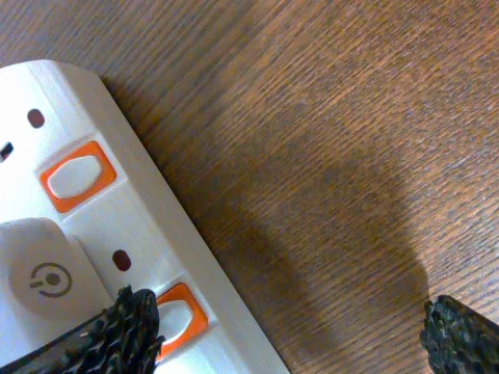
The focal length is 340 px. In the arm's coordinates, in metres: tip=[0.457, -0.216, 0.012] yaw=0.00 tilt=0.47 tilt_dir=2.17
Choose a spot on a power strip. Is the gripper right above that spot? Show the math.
Power strip: pixel (61, 166)
Where the gripper would land: (312, 287)
Offset right in the picture ~ -0.075 m
Offset up in the picture ~ 0.040 m
Picture right, in the arm's axes = (cos(yaw), sin(yaw)) = (cos(0.00), sin(0.00)) = (1.000, 0.000)
Picture up, in the arm's axes = (-sin(yaw), cos(yaw)) = (0.000, 1.000)
Move = offset right * picture right + offset up * picture up = -0.075 * (1.000, 0.000) + 0.040 * (0.000, 1.000) = (-0.075, 0.040) m
Goal = tip + move = (0.457, -0.216) + (-0.075, 0.040) = (0.382, -0.176) m
Length of the move = sqrt((-0.075)**2 + 0.040**2) = 0.085 m
Lined up (within 0.02 m)? 0.085 >= 0.02, so no
